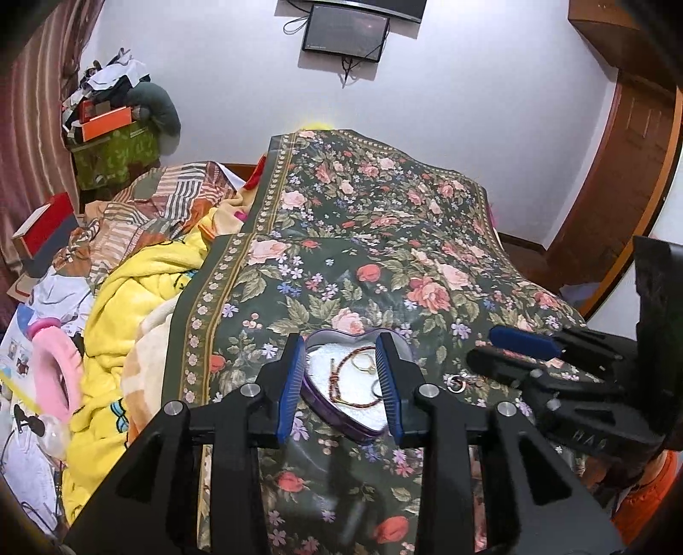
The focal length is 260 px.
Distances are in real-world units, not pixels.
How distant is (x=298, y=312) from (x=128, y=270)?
27.4 cm

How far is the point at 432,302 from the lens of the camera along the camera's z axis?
0.969 feet

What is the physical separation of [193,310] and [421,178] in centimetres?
71.0

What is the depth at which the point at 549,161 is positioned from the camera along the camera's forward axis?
1.38 metres

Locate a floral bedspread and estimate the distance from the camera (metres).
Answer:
(384, 239), 0.411 metres

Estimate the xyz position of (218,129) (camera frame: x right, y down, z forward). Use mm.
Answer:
(-725, -849, 1242)

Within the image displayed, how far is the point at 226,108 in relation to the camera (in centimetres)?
115.7

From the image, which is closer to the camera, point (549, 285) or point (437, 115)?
point (437, 115)

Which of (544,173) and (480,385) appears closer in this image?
(480,385)

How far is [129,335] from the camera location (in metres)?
0.24

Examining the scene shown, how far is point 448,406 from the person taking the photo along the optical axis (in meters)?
0.07

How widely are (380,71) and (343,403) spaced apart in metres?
1.50

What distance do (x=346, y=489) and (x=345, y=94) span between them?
153.8 centimetres

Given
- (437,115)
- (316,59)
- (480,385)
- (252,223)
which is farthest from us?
(437,115)

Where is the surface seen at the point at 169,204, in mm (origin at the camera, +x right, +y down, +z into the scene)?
(-573, -233, 710)

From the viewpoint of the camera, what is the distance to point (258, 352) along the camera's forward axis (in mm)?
221

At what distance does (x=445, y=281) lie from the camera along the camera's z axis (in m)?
0.34

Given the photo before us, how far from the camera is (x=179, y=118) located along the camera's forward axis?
1133mm

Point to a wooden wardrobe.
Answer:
[615,179]
